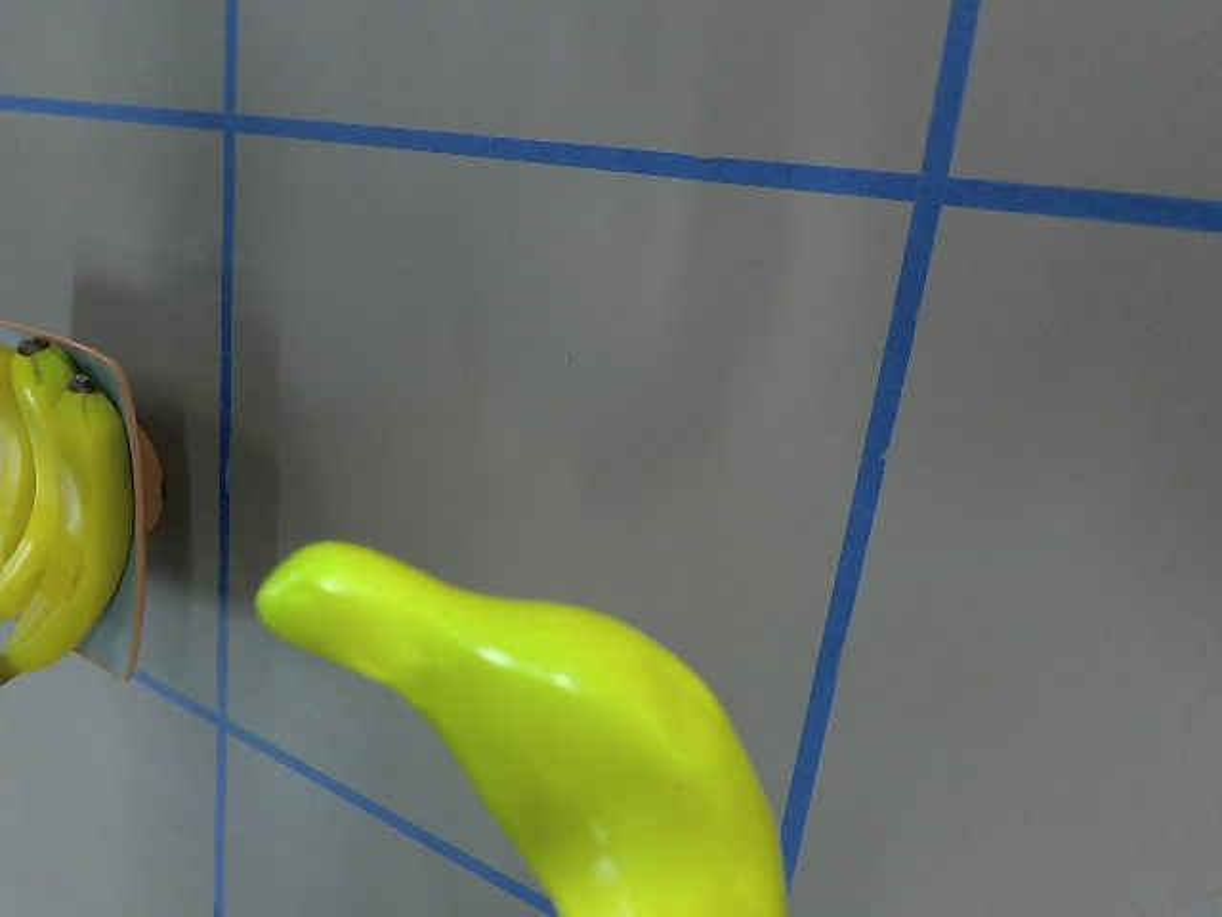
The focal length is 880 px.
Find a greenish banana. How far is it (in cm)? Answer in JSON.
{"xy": [604, 755], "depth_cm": 14.4}
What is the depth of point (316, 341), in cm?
51.1
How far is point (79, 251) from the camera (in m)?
0.611
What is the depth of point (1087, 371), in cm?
31.8
